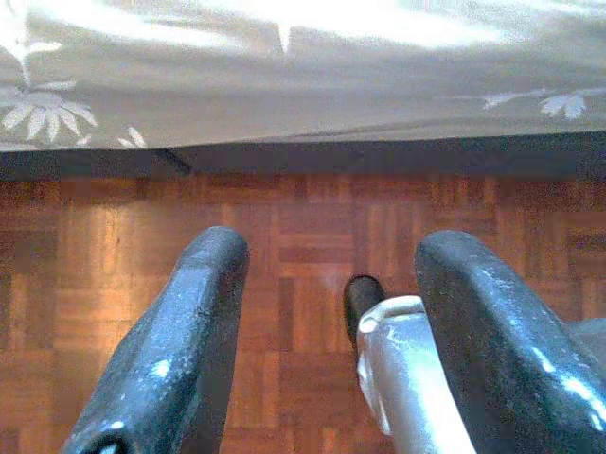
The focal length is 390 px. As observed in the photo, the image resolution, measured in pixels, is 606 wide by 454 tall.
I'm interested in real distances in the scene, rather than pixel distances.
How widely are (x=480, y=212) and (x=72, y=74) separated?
61.0cm

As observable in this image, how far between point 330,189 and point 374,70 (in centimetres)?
39.4

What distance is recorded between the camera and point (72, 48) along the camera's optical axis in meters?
0.25

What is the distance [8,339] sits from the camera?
0.67m

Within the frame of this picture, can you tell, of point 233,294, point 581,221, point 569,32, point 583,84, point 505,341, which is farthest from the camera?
point 581,221

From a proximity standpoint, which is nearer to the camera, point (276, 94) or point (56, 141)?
point (276, 94)

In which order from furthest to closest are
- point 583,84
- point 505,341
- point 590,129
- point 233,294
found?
point 590,129, point 583,84, point 233,294, point 505,341

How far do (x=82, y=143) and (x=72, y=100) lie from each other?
0.07 m

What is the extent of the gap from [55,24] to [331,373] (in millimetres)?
594

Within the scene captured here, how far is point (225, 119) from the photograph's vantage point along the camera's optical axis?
0.32 meters

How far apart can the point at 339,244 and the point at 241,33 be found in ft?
1.47

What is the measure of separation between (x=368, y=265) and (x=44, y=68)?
51.7 centimetres

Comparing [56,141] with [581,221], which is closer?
[56,141]

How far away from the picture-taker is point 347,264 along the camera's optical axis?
65.5 centimetres

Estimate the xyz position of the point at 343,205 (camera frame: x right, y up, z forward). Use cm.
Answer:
(6.5, 4.5, 65.3)

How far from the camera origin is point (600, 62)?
0.842ft

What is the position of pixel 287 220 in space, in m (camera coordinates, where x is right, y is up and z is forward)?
(-0.031, 0.019, 0.657)

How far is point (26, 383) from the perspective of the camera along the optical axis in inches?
26.00

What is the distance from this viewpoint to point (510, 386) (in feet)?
0.20

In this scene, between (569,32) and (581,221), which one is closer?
(569,32)

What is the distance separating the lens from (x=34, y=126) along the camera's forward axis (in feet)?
1.09

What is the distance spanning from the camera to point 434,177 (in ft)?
2.13

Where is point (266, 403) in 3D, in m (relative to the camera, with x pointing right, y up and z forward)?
(-0.068, -0.299, 0.667)
